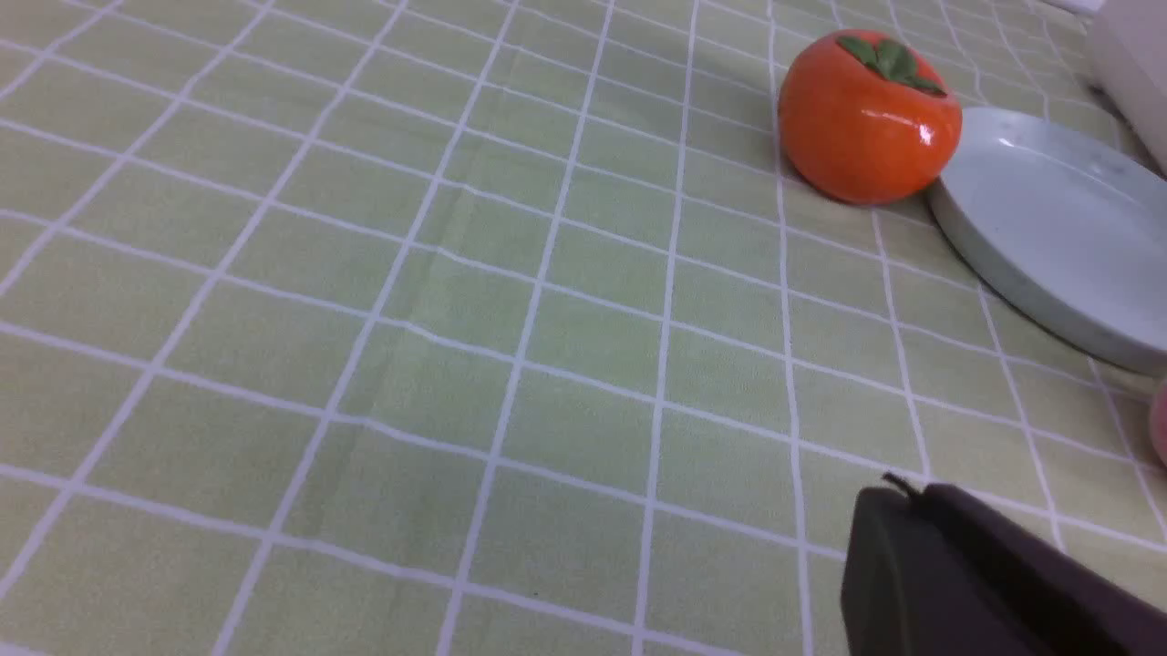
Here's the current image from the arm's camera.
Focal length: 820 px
Query: For a two-finger grasp, how wide is the orange persimmon?
Result: 7.9cm
Query: Which object, the orange persimmon or the pale blue plate, has more distance to the camera?
Result: the pale blue plate
Query: how far apart the pale blue plate at [1058, 227] and the orange persimmon at [868, 114]
Result: 14.6cm
